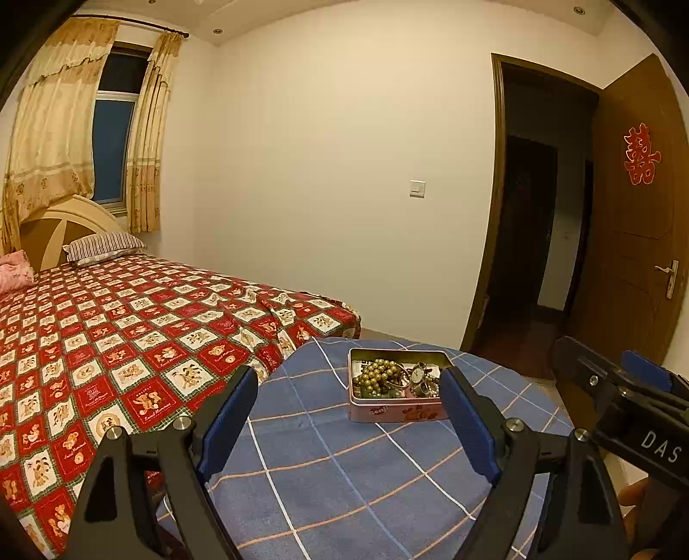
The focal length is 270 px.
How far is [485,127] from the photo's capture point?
1.15 meters

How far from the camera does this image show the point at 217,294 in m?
0.82

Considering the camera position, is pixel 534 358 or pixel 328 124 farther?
pixel 534 358

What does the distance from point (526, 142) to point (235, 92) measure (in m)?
3.08

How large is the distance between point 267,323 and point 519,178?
3086 millimetres

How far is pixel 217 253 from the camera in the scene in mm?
2123

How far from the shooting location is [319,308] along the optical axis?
792 mm

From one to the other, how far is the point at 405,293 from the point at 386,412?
1.31m

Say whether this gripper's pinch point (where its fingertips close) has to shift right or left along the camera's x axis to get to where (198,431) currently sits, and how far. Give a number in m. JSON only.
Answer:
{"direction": "left", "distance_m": 0.050}

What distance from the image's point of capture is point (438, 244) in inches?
57.89

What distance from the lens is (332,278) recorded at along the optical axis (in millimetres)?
1779

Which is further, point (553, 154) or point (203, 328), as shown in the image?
point (553, 154)

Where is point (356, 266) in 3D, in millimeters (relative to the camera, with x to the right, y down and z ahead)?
(62, -193, 1694)

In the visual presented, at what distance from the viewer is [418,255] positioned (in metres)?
1.53

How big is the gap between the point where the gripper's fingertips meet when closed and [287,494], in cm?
23.0

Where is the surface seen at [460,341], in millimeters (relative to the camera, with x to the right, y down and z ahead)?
(731, 289, 1586)

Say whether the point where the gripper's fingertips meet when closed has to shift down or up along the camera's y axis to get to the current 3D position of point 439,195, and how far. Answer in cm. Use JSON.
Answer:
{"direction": "up", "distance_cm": 62.1}

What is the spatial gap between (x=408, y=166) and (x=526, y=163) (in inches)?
80.02

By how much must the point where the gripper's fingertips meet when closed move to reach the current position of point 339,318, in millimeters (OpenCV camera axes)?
(-22, 28, 621)

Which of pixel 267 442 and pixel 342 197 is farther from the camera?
pixel 342 197

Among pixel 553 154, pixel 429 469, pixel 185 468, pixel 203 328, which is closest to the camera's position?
pixel 185 468

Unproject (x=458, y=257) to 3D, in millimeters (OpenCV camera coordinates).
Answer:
(652, -232, 1448)

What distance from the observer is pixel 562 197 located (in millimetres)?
2192

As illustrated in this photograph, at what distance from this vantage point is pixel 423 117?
50.09 inches

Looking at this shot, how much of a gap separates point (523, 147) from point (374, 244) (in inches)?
94.62

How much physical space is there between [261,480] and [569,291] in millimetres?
3643

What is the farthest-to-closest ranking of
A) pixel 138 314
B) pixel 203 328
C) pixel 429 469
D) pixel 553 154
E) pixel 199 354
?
pixel 553 154 > pixel 138 314 > pixel 203 328 > pixel 199 354 > pixel 429 469
